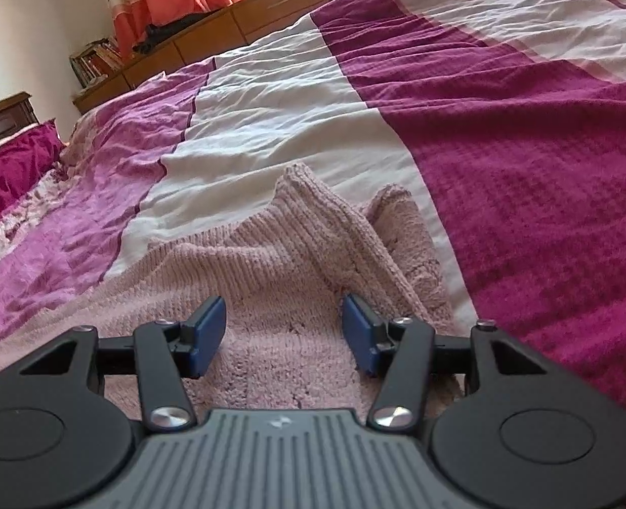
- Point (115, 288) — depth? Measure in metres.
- 0.266 metres
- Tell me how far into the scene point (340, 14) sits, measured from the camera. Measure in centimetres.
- 72.8 centimetres
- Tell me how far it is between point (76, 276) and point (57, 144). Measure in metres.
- 1.053 metres
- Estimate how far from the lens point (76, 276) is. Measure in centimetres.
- 36.1 centimetres
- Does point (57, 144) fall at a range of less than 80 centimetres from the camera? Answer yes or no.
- no
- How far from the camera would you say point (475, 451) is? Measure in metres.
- 0.049 metres
